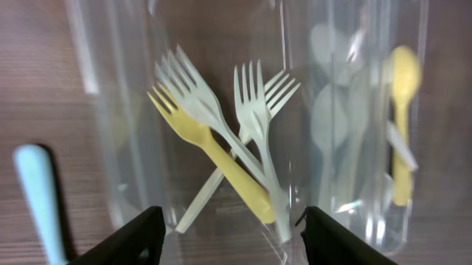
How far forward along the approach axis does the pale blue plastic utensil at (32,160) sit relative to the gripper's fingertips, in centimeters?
9
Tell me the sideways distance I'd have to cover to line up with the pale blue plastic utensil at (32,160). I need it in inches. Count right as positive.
-6
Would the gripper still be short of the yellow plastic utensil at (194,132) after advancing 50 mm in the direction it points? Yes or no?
Yes
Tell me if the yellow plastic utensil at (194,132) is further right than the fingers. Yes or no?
No
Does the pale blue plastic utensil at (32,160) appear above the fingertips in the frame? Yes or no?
Yes
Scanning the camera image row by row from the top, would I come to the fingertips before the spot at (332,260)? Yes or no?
Yes
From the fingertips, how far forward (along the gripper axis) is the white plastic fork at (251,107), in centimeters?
13
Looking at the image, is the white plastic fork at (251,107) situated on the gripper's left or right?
right
